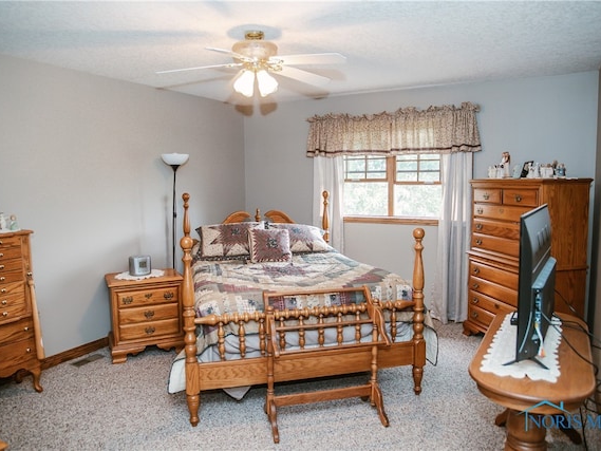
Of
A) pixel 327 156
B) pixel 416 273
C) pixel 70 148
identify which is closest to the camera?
pixel 416 273

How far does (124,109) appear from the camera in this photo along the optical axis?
13.7 feet

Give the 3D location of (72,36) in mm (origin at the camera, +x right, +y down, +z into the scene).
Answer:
(-1417, -1174, 2898)

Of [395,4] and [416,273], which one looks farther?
[416,273]

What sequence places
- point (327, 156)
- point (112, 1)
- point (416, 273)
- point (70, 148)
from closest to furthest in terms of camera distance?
point (112, 1)
point (416, 273)
point (70, 148)
point (327, 156)

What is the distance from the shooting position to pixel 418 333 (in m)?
3.12

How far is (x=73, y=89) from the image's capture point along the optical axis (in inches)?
147

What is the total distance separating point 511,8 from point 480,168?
2.22 metres

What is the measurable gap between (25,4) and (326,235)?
11.0 ft

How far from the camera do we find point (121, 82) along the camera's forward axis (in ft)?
13.6

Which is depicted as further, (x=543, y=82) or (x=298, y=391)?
(x=543, y=82)

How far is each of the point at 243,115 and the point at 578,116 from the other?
3.50 meters

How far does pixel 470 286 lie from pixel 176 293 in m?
2.59

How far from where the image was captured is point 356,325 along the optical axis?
291 cm

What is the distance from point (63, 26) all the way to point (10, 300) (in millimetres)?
1722

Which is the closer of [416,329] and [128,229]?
[416,329]

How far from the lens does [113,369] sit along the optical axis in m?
3.61

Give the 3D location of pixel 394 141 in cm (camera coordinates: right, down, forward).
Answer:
(97, -87, 482)

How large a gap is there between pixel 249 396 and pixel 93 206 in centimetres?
210

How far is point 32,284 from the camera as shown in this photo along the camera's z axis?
3.07 m

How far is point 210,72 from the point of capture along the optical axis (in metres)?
3.89

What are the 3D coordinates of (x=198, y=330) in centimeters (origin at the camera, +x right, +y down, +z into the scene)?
(-62, 64, 285)

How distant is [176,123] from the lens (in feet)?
15.5
